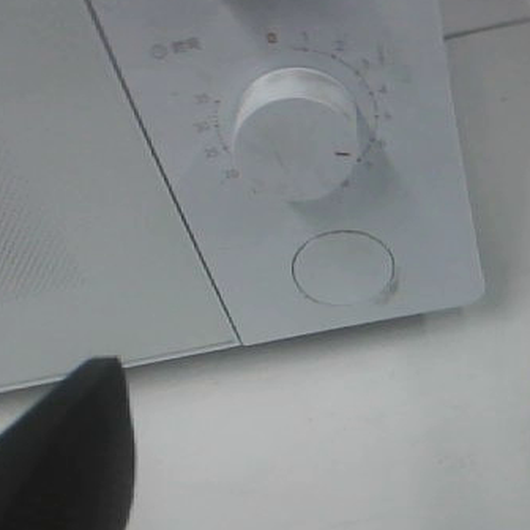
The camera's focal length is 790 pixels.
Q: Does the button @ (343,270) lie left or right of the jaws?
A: right
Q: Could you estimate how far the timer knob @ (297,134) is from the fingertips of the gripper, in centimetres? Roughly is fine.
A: 11
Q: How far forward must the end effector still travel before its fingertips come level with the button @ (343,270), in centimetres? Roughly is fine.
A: 15
